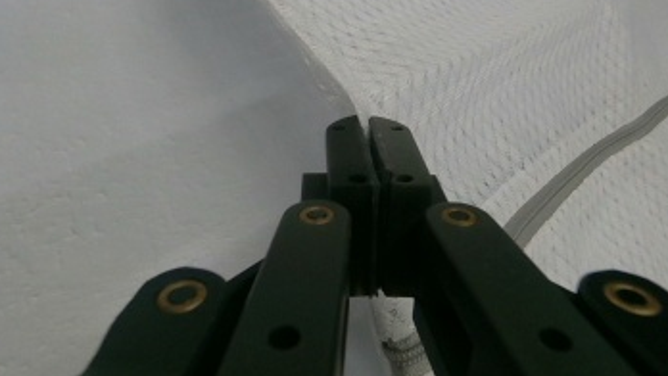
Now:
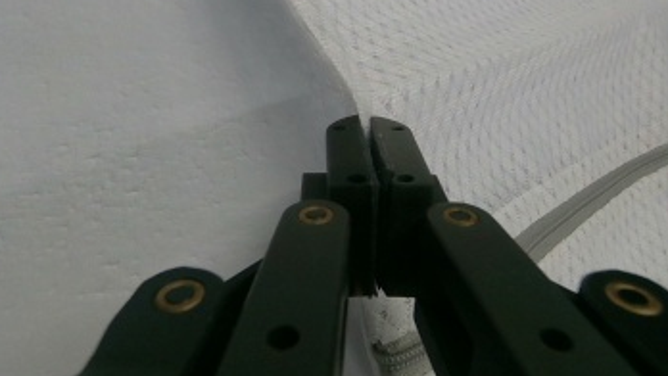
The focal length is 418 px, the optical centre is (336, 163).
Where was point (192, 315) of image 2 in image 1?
on the gripper
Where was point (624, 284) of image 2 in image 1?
on the gripper
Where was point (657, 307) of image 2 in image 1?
on the gripper
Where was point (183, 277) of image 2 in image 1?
on the gripper
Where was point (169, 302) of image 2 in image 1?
on the gripper
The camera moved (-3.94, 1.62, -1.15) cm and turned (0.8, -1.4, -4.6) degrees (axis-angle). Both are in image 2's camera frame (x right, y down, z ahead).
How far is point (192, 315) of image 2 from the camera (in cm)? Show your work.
Same point in image 1: it moves with the camera, so can't triangulate
Depth ≈ 5.7 cm
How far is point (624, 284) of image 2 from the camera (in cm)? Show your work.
Same point in image 1: it moves with the camera, so can't triangulate
Depth ≈ 6.2 cm
